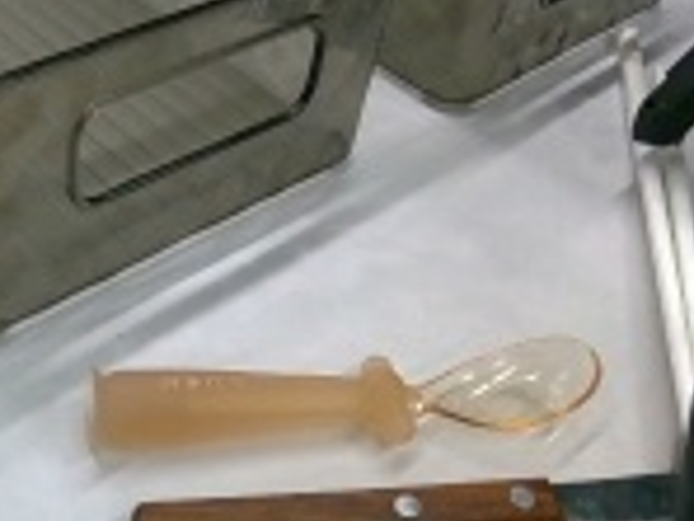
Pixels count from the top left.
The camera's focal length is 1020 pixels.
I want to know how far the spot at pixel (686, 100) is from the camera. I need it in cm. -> I'd estimate 33.9 cm.
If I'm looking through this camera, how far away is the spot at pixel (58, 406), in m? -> It's about 0.242 m away.
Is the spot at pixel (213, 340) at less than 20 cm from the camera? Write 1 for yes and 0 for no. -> 0
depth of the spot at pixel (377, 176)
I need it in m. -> Its depth is about 0.336 m.
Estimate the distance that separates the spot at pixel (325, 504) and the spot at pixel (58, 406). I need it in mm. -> About 71 mm, straight-line.
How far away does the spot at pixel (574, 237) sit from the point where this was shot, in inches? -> Somewhere near 13.1 in.
